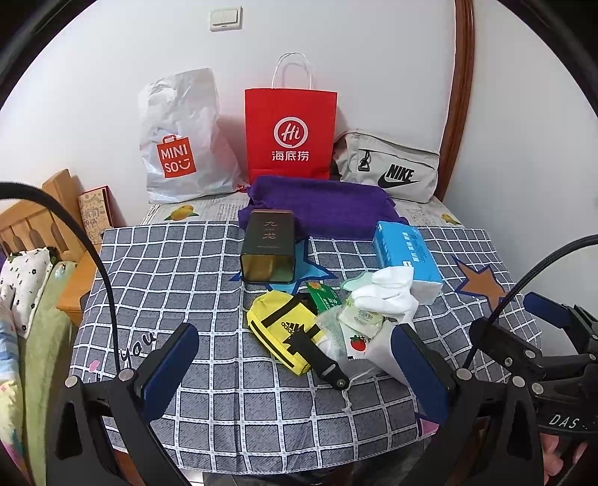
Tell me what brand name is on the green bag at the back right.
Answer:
The bag at the back right is white or cream rather than green, and it says Nike.
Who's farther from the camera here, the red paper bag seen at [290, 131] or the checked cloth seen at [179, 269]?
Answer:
red paper bag
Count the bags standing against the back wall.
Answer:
There are three bags against the back wall.
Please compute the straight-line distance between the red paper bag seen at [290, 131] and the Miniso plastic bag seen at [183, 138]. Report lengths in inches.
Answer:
10.2
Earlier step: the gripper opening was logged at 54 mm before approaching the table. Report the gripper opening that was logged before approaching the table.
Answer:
The logged gripper opening was 54 mm.
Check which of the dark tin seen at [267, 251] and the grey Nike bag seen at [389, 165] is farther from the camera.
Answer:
grey Nike bag
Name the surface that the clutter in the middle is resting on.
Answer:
A table with a checked cloth
